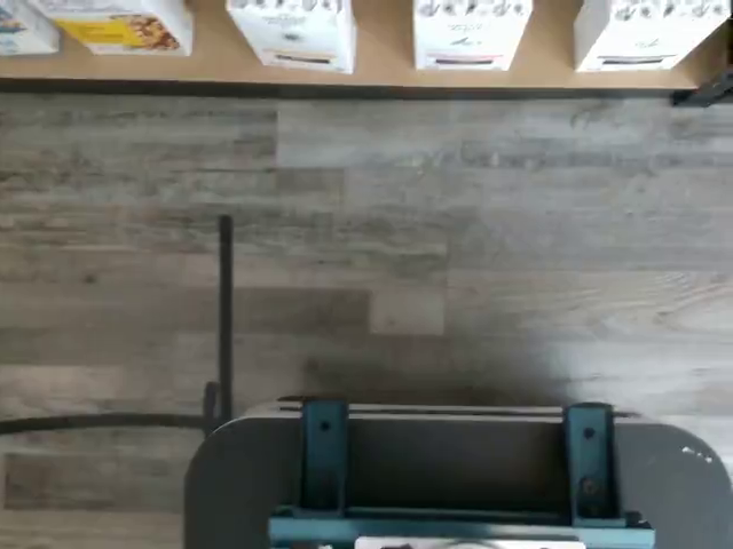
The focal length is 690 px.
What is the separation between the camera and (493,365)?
0.960 m

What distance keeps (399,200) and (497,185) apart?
0.139 metres

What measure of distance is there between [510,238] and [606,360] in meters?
0.213

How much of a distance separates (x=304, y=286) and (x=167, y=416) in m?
0.270

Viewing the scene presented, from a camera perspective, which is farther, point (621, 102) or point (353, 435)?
point (621, 102)

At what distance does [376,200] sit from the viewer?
0.977 metres

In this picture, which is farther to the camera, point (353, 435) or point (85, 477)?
point (85, 477)

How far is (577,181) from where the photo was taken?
95.9 centimetres

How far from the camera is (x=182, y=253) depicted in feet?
3.260

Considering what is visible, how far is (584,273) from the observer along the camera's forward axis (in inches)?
37.61

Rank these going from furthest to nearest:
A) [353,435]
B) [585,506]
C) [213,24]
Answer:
[213,24] → [353,435] → [585,506]

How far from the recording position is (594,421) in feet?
1.988

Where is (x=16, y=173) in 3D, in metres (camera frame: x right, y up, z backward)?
(-0.524, 0.166, -1.013)

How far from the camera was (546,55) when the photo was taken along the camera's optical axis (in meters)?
0.896

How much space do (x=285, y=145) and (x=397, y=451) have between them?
1.696 ft

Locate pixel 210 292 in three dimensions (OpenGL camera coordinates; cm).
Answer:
(-23.8, -0.7, -99.0)

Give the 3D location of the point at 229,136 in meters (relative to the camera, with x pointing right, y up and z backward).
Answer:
(-0.210, 0.216, -0.993)

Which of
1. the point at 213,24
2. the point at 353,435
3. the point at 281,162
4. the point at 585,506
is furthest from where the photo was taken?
the point at 281,162

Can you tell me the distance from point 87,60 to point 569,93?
2.120 feet

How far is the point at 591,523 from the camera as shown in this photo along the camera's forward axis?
1.899ft

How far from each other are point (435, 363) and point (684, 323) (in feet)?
1.119

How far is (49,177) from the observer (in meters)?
1.009
